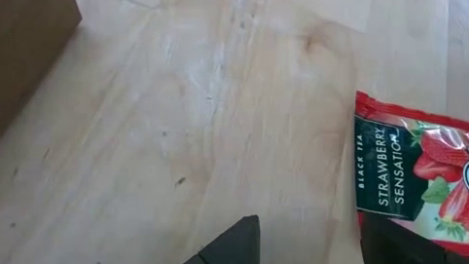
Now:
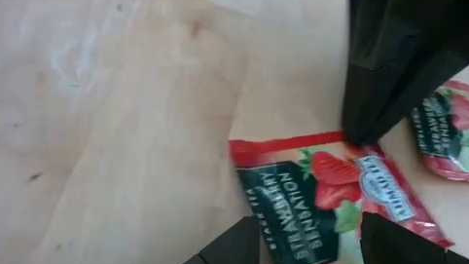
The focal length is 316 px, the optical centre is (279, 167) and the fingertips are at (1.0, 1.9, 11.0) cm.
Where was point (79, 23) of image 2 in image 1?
[211, 40]
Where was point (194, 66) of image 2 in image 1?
[309, 80]
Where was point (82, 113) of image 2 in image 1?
[216, 122]
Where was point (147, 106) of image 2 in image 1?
[269, 118]
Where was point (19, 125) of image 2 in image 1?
[167, 133]
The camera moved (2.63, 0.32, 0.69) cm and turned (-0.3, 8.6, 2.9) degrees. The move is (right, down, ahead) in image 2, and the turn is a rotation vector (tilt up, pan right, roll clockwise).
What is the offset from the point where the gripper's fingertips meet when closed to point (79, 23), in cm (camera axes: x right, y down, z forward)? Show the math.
In image 1: (211, 40)
Lens distortion: small
With the camera's turn undone = (211, 40) rotated by (0.3, -8.6, -2.9) degrees = (152, 37)
Parallax in x = 152 - 79 = 73 px
Pixels from centre = 152 - 279 = -127 px
Depth = (focal length * move right - pixels from centre * move ahead) / parallax = (316 * 2.63 - (-127) * 0.69) / 73 = (831.08 - (-87.63)) / 73 = 918.71 / 73 = 12.6 cm
Right of the camera = (x - centre x) * depth / focal length = (79 - 279) * 12.6 / 316 = -8.0 cm
Down from the camera = (y - centre y) * depth / focal length = (23 - 167) * 12.6 / 316 = -5.7 cm
From the fingertips = (right, down, depth) - fingertips = (-8.0, -5.7, 12.6) - (1.0, 1.9, 11.0) = (-9.0, -7.6, 1.6) cm
Between the fingers? no
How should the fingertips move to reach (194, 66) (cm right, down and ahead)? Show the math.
In image 1: (309, 80)
Lens distortion: small
With the camera's turn undone = (309, 80) rotated by (0.3, -8.6, -2.9) degrees = (257, 78)
Parallax in x = 257 - 194 = 63 px
Pixels from centre = 257 - 279 = -22 px
Depth = (focal length * move right - pixels from centre * move ahead) / parallax = (316 * 2.63 - (-22) * 0.69) / 63 = (831.08 - (-15.18)) / 63 = 846.26 / 63 = 13.4 cm
Right of the camera = (x - centre x) * depth / focal length = (194 - 279) * 13.4 / 316 = -3.6 cm
Down from the camera = (y - centre y) * depth / focal length = (66 - 167) * 13.4 / 316 = -4.3 cm
From the fingertips = (right, down, depth) - fingertips = (-3.6, -4.3, 13.4) - (1.0, 1.9, 11.0) = (-4.6, -6.2, 2.4) cm
Between the fingers? no
